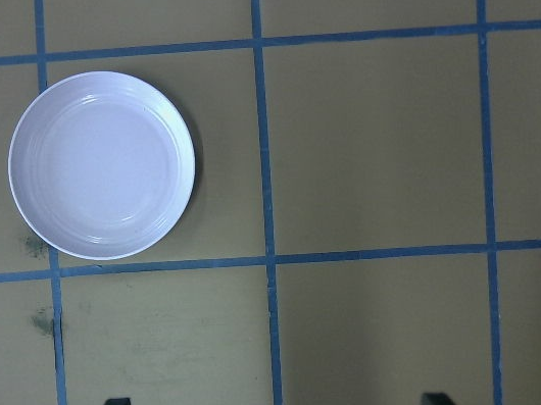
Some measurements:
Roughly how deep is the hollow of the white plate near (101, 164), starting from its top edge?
0.020 m.
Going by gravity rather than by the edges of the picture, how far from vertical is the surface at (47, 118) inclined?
57°.
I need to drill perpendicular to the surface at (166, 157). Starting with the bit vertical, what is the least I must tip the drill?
9°.
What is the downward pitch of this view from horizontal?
86°.
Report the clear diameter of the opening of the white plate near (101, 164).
0.183 m.
